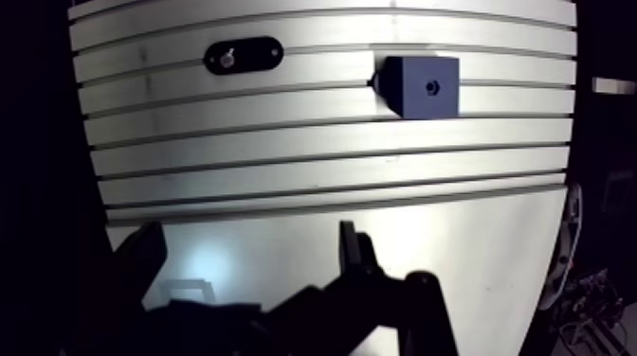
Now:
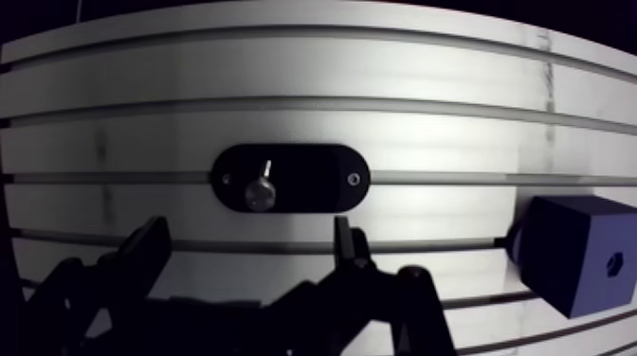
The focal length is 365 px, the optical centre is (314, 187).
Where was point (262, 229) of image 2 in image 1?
[232, 83]
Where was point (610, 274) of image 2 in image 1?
[433, 94]
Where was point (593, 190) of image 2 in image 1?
[437, 53]
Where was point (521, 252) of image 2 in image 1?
[380, 88]
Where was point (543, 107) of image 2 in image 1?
[389, 5]
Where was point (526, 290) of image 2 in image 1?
[393, 114]
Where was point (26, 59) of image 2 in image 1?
[86, 14]
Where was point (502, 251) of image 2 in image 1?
[371, 88]
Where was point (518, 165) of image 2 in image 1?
[373, 38]
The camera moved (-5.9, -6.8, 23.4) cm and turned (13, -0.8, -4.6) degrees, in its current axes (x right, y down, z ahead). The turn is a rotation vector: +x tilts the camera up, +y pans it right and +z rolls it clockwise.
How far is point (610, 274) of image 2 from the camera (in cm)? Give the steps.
Match in image 1: (433, 94)
Lens distortion: too large to triangulate
Depth ≈ 19.2 cm
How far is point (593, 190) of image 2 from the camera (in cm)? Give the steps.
Match in image 1: (437, 53)
Lens distortion: too large to triangulate
Depth ≈ 25.0 cm
